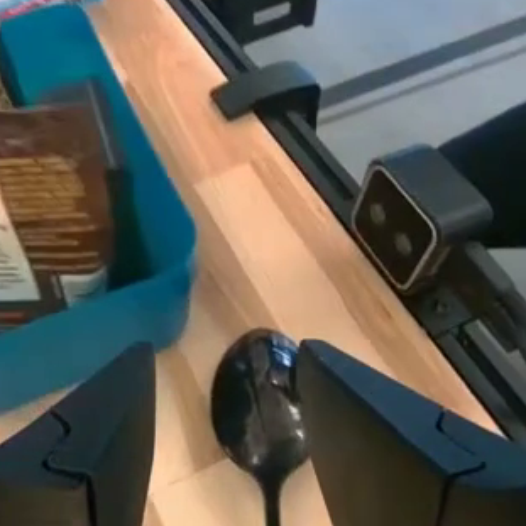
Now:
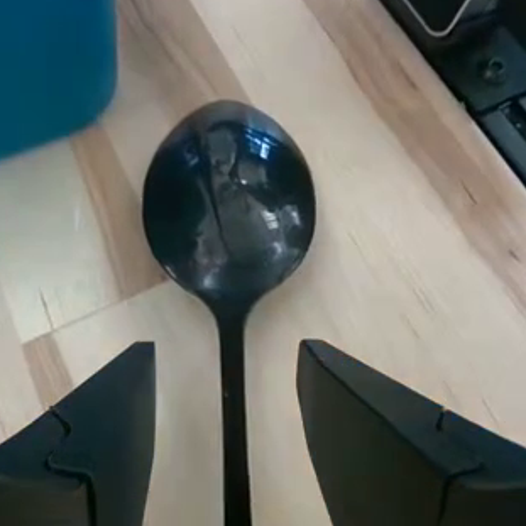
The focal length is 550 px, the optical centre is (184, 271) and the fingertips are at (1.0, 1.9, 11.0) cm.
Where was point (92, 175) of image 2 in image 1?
[173, 380]
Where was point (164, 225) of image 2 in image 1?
[226, 417]
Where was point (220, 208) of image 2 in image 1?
[261, 403]
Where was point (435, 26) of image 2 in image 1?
[399, 281]
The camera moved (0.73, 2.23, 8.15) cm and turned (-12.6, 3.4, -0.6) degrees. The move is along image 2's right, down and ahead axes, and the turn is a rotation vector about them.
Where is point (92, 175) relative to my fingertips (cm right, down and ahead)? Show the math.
Same point in image 1: (173, 380)
Lens distortion: small
Without the rotation = (173, 380) rotated by (12.6, -3.4, 0.6) degrees = (140, 257)
Parallax in y = 257 - 175 = 82 px
Pixels from centre = 257 - 271 = -14 px
Depth = (focal length * move down - pixels from centre * move ahead) / parallax = (550 * 2.23 - (-14) * 8.15) / 82 = (1226.5 - (-114.1)) / 82 = 1340.6 / 82 = 16.3 cm
Right of the camera = (x - centre x) * depth / focal length = (92 - 184) * 16.3 / 550 = -2.7 cm
Down from the camera = (y - centre y) * depth / focal length = (175 - 271) * 16.3 / 550 = -2.8 cm
Offset = (right, down, depth) - fingertips = (-2.7, -2.8, 16.3) - (1.0, 1.9, 11.0) = (-3.7, -4.7, 5.3) cm
Between the fingers? no
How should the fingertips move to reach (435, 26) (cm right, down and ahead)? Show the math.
Same point in image 1: (399, 281)
Lens distortion: small
Without the rotation = (399, 281) rotated by (12.6, -3.4, 0.6) degrees = (366, 162)
Parallax in y = 162 - 26 = 136 px
Pixels from centre = 162 - 271 = -109 px
Depth = (focal length * move down - pixels from centre * move ahead) / parallax = (550 * 2.23 - (-109) * 8.15) / 136 = (1226.5 - (-888.35)) / 136 = 2114.85 / 136 = 15.6 cm
Right of the camera = (x - centre x) * depth / focal length = (435 - 184) * 15.6 / 550 = 7.1 cm
Down from the camera = (y - centre y) * depth / focal length = (26 - 271) * 15.6 / 550 = -6.9 cm
Offset = (right, down, depth) - fingertips = (7.1, -6.9, 15.6) - (1.0, 1.9, 11.0) = (6.1, -8.8, 4.6) cm
Between the fingers? no
